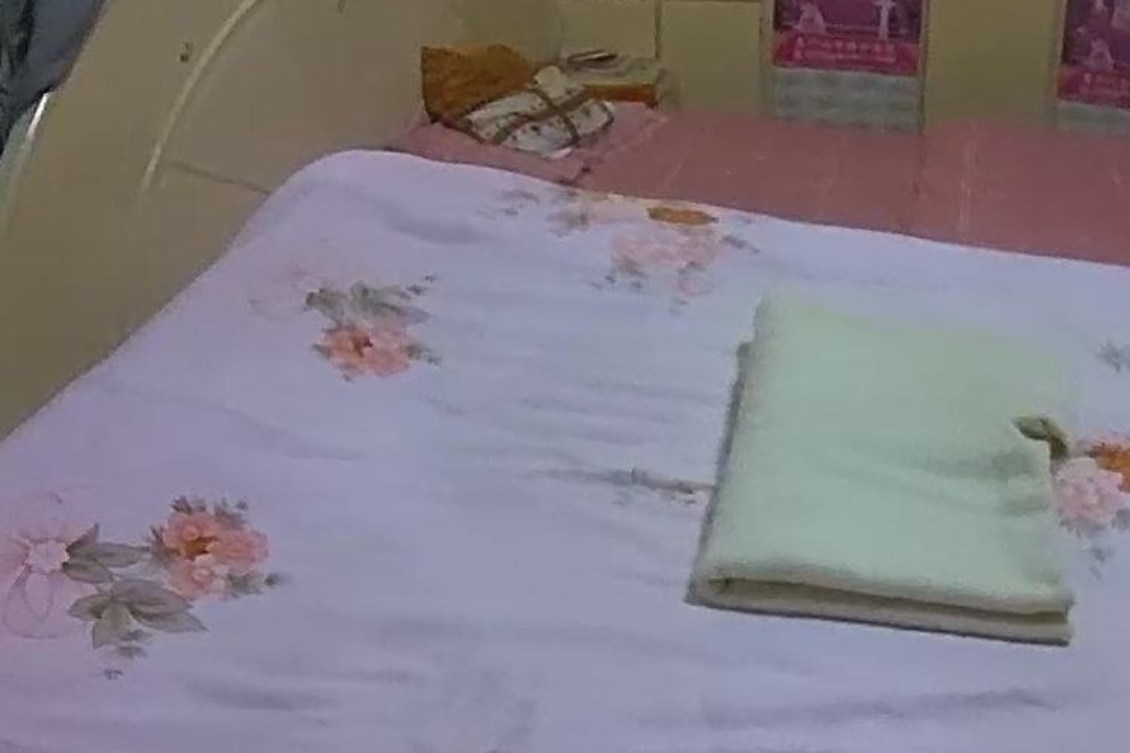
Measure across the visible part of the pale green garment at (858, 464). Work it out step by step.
True span ≈ 18.4 cm
Edge pixels: (726, 447), (1049, 491)
Span in the image = √((1049 - 726)² + (491 - 447)²) = 326 px
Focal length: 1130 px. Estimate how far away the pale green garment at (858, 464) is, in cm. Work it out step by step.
Distance from the camera = focal length · true span / span in the image = 1130 · 18.4 / 326 = 63.8 cm
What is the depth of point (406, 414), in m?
0.64
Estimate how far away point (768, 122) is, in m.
2.36
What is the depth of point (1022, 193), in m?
1.86
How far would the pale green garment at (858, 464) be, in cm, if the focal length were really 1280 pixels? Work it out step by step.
Distance from the camera = focal length · true span / span in the image = 1280 · 18.4 / 326 = 72.2 cm
